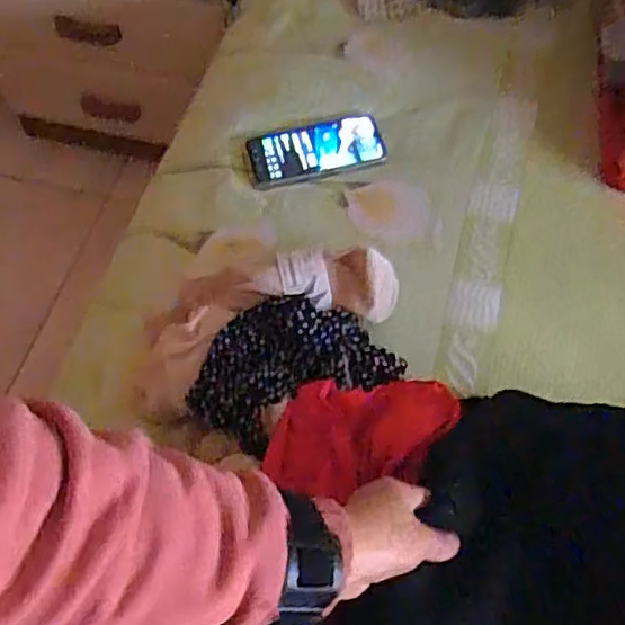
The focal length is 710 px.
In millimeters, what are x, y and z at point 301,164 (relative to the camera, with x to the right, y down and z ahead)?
(-14, -176, 846)

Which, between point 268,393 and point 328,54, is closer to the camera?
point 268,393

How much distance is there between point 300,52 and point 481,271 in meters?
0.383

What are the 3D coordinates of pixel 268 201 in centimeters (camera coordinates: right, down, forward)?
(-5.1, -12.9, 81.6)

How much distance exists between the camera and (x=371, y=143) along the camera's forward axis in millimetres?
857

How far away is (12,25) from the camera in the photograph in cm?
120.5

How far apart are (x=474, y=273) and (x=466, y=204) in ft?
0.284

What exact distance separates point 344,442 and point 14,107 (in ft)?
3.551

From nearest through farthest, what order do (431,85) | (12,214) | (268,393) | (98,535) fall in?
1. (98,535)
2. (268,393)
3. (431,85)
4. (12,214)

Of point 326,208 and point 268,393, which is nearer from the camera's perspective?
point 268,393

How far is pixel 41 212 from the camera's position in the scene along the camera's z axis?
4.755 feet

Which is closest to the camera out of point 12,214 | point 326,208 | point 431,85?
point 326,208

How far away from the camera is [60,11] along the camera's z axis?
1145 millimetres

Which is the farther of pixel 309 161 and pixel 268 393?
pixel 309 161

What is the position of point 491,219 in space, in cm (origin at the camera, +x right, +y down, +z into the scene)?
(19.4, -10.2, 77.8)

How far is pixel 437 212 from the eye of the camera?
31.24 inches

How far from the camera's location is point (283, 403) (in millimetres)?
605

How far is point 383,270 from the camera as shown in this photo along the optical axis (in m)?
0.720

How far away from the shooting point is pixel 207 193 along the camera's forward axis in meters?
0.819

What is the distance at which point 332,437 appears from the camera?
57.5 cm

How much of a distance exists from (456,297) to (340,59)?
14.40 inches

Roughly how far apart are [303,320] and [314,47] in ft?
1.387

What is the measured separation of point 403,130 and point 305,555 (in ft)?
2.037
